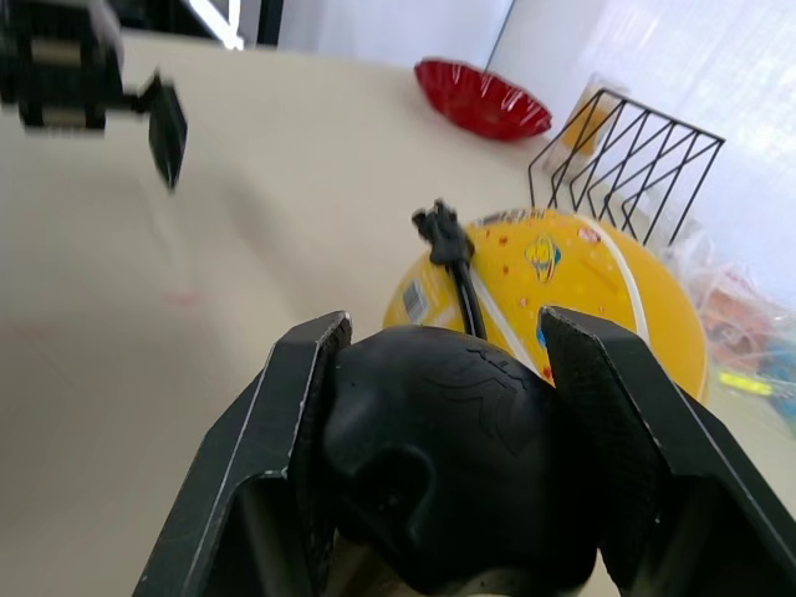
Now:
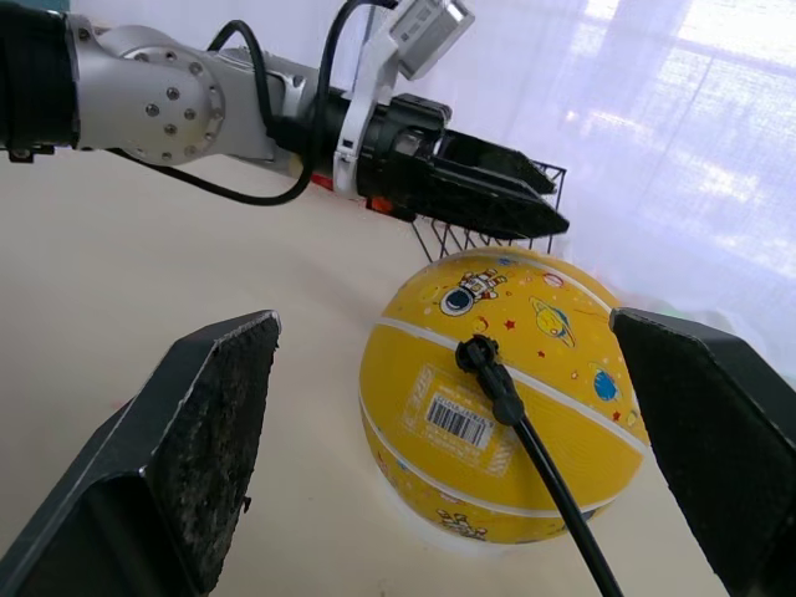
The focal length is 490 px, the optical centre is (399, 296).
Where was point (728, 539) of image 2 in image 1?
on the gripper
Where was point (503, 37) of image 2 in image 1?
out of view
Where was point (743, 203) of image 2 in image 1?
out of view
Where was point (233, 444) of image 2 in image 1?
on the gripper
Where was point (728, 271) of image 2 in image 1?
out of view
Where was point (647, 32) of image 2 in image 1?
out of view
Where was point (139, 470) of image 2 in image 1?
on the gripper
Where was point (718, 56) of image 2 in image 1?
out of view
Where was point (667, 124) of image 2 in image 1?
out of view
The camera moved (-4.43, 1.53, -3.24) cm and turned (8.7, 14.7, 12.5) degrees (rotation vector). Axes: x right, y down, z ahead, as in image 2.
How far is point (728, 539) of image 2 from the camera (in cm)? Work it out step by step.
In image 1: it moves with the camera, so can't triangulate
Depth ≈ 6.8 cm
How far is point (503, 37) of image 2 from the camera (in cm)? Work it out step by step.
In image 1: out of view, so can't triangulate
Depth ≈ 70.2 cm
